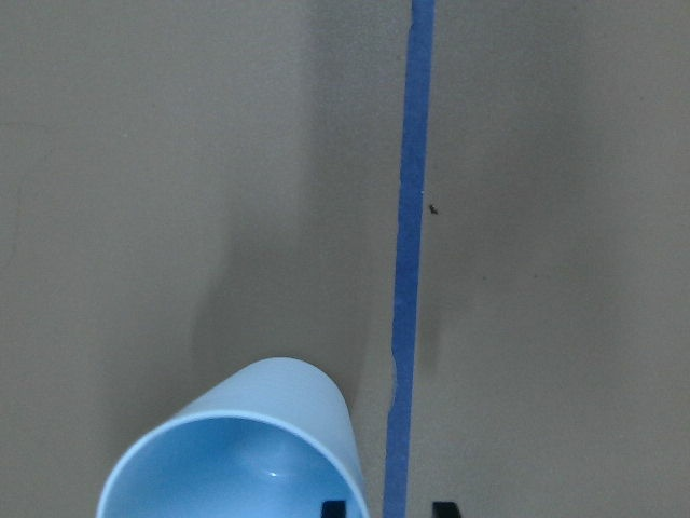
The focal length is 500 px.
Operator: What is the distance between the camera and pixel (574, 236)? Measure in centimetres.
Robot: 20.8 centimetres
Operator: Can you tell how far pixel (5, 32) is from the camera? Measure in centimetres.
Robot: 20.9 centimetres
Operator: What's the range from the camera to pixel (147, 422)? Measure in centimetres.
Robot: 22.4 centimetres
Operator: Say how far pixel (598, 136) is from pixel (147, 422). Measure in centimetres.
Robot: 23.0 centimetres
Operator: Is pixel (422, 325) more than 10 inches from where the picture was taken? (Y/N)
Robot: N
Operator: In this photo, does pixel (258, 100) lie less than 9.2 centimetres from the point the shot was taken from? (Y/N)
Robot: N
